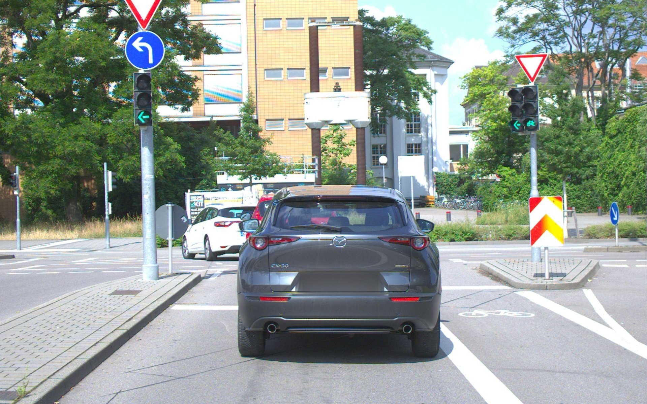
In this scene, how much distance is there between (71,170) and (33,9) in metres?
7.85

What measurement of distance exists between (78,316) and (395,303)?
4655 millimetres

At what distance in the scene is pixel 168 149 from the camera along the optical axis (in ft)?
189

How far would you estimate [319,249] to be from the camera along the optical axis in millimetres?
9338

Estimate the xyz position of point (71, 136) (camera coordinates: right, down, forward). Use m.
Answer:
(-11.82, -2.88, 54.59)

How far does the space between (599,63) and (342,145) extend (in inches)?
666

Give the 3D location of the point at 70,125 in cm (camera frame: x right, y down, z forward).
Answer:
(-1202, -343, 5538)

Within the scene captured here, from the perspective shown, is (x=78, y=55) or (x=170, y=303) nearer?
(x=170, y=303)

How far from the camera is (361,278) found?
369 inches

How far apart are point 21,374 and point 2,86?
46858 mm

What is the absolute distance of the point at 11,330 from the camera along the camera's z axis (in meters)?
11.4

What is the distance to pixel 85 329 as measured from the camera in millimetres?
11459

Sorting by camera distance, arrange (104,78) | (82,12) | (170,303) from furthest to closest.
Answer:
(82,12) > (104,78) > (170,303)

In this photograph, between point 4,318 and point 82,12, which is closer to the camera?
point 4,318

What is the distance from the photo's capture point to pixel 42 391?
7944 millimetres

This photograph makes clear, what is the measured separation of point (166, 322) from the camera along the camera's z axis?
42.4 feet

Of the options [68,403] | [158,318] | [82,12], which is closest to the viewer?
[68,403]

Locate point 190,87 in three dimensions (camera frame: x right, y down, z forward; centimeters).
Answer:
(-709, -596, 6248)

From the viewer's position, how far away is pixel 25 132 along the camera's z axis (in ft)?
177

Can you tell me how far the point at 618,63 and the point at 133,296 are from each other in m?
63.1

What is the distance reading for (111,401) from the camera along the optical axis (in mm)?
8206

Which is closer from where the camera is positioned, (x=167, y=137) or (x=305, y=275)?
(x=305, y=275)

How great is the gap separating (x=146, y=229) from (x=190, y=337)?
4303 cm
